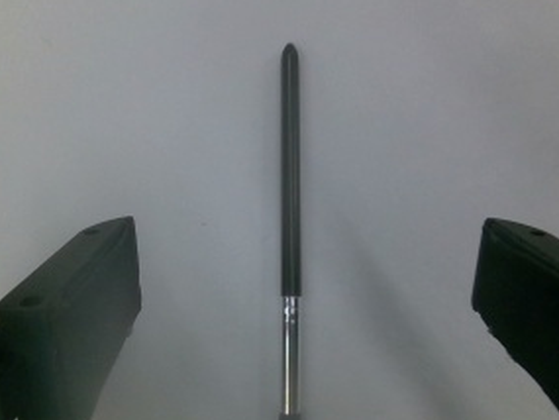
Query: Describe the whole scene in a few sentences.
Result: A slim, dark rod with a rounded tip and a shiny metallic section lies on a plain light grey surface. Two black gripper fingers reach in from the left and right edges, one on each side of the rod. The lighting is soft, with a faint shadow on the surface.
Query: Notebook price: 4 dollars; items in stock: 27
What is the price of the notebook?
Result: 4 dollars
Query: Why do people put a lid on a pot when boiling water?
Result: A lid traps heat so the water boils faster.
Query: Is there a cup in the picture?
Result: No, there is no cup in the picture.
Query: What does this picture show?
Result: It shows a thin, dark, pen-like object with a silver section on a plain grey surface, between two black gripper fingers.
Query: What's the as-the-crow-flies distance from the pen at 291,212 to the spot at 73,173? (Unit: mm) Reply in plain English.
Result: The distance is about 97 mm.
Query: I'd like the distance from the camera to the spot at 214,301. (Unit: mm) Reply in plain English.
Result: That's 167 mm.
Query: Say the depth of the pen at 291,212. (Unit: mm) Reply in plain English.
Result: Roughly 164 mm.
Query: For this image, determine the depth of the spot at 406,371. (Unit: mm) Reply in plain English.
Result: 156 mm from the camera.
